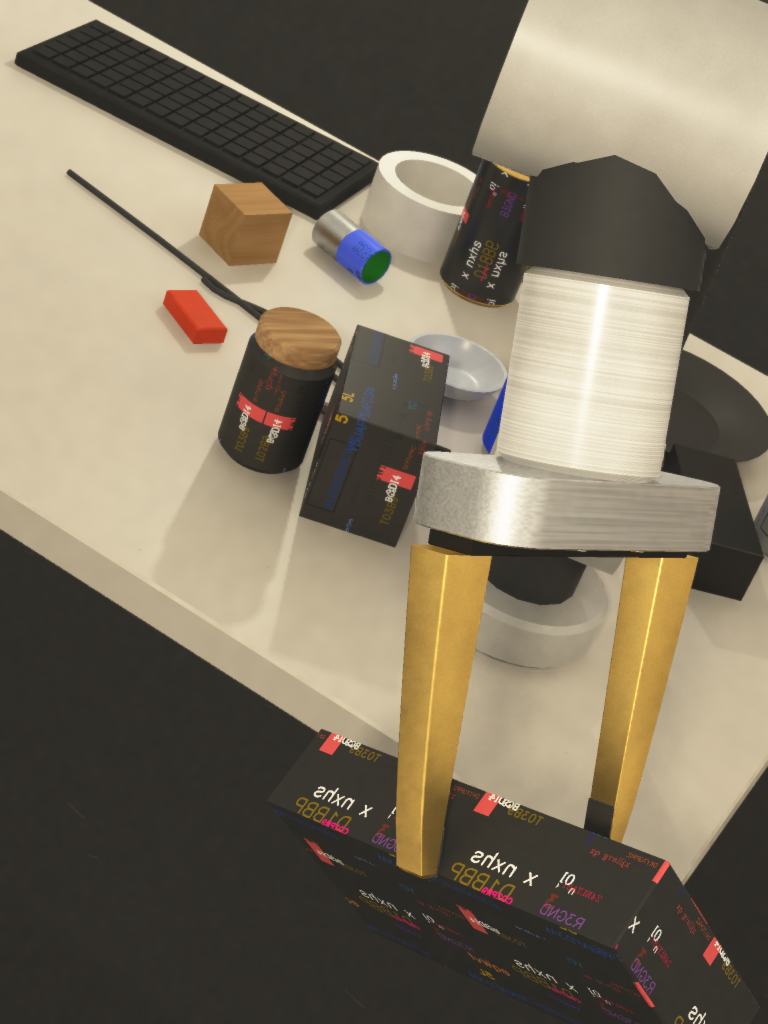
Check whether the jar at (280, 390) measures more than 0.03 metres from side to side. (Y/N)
Y
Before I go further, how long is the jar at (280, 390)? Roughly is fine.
0.1 metres
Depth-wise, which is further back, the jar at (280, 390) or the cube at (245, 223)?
The cube
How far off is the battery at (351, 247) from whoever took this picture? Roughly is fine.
1.7 metres
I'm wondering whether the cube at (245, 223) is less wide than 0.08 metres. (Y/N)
Y
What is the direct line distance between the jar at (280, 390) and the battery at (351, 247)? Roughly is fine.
0.3 metres
